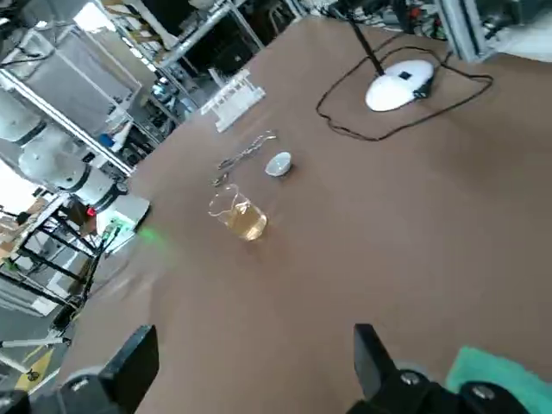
Prompt: How do I get my jaws over to the green cloth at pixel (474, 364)? Need all three directions. (Unit: metres) Use signs: + is right and up and forward.
Response: (0.189, -0.105, 0.138)

